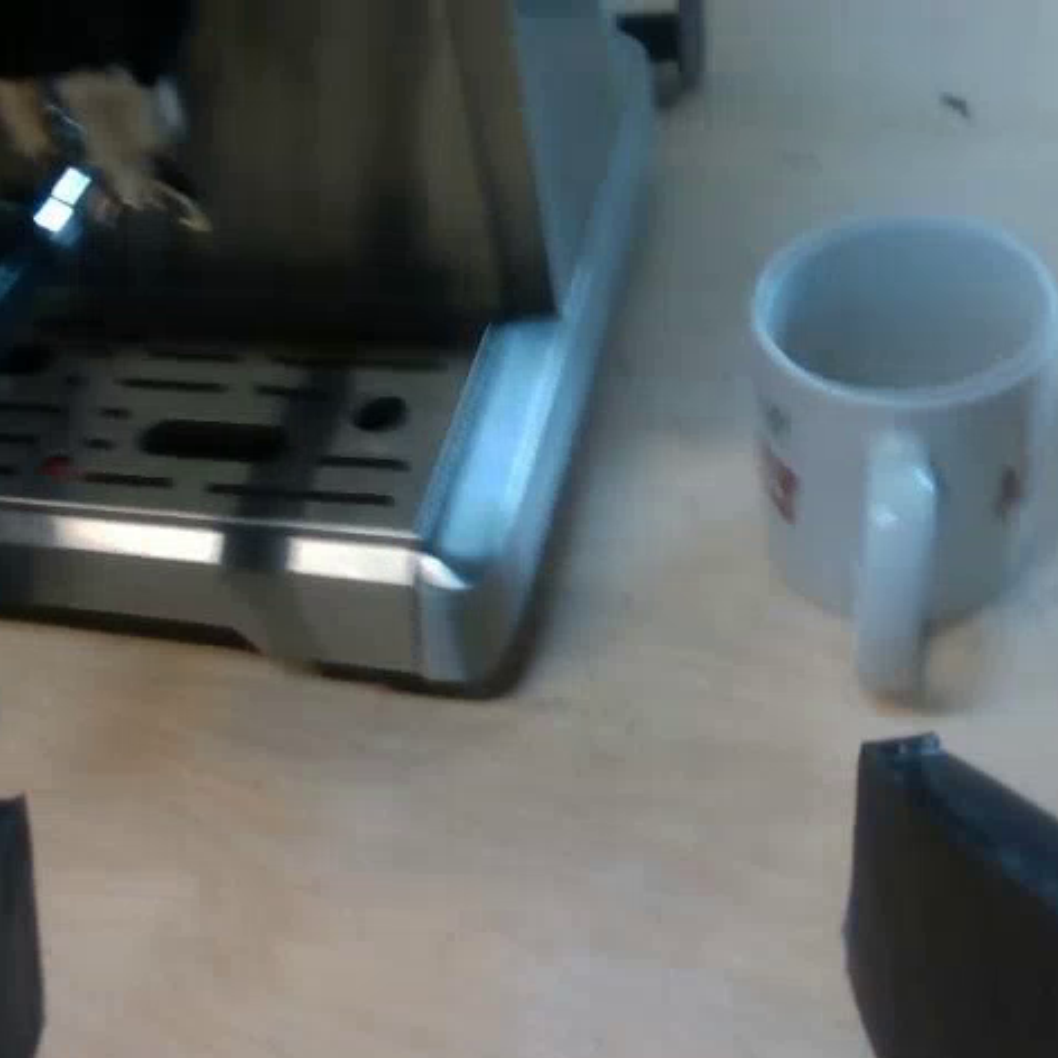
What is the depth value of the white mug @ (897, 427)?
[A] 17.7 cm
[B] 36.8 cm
B
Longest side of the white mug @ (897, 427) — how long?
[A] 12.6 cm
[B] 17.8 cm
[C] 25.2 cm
A
